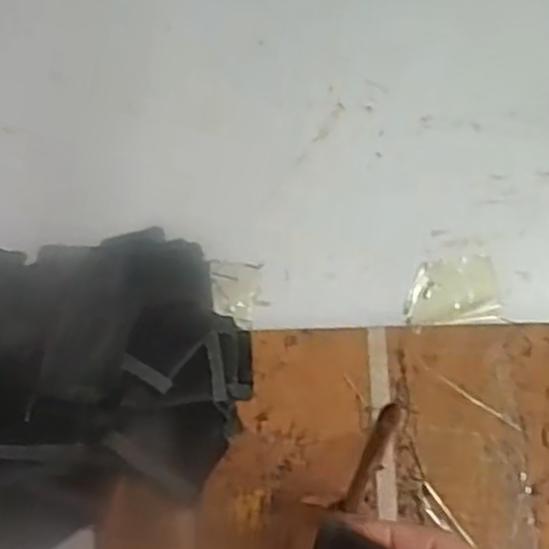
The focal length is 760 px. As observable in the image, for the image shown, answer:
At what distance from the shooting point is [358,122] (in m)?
0.45

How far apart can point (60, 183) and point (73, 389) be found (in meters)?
0.14

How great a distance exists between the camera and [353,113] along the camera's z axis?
0.46 m

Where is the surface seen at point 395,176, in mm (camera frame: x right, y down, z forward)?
(71, -57, 442)

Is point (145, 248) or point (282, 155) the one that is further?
point (282, 155)

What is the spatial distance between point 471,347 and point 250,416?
120 millimetres

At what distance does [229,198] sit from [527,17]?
226mm

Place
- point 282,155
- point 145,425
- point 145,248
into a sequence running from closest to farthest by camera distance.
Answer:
point 145,425 → point 145,248 → point 282,155

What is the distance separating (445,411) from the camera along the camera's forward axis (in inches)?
15.04

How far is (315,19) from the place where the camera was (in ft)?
1.57

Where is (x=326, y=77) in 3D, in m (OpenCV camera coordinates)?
(0.032, -0.121, 0.463)

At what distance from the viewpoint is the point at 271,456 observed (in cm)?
37.6

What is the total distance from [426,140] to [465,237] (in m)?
0.07

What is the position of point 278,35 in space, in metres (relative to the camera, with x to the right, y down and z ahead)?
(0.002, -0.152, 0.477)

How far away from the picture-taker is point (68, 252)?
1.370 ft

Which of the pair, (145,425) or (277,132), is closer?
(145,425)

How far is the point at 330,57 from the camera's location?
0.47m

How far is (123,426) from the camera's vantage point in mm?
358

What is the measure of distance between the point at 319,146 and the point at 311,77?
1.86 inches

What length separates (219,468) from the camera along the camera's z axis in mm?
375

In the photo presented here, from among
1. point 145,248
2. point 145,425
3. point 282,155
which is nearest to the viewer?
point 145,425

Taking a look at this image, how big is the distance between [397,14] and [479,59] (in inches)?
2.35

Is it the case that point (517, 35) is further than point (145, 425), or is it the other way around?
point (517, 35)
